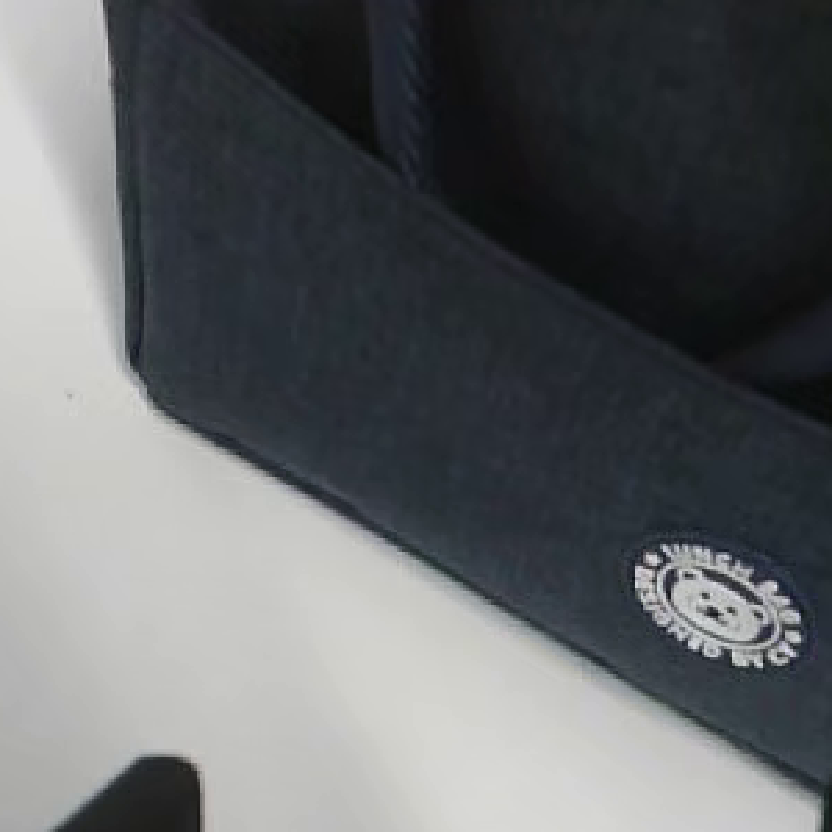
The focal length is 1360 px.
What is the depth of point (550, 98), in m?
0.212
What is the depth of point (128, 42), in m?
0.259
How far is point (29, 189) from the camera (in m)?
0.382
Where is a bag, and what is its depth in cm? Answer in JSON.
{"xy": [808, 262], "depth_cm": 20.5}
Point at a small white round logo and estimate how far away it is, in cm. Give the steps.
Position in the image: (711, 600)
Edge pixels: (634, 569), (805, 642)
Size in pixels = √((805 − 634)² + (642 − 569)²) = 186 px
Real size ≈ 3.5 cm
Depth = focal length × real size ÷ size in pixels = 1360 × 3.5 ÷ 186 = 25.6 cm
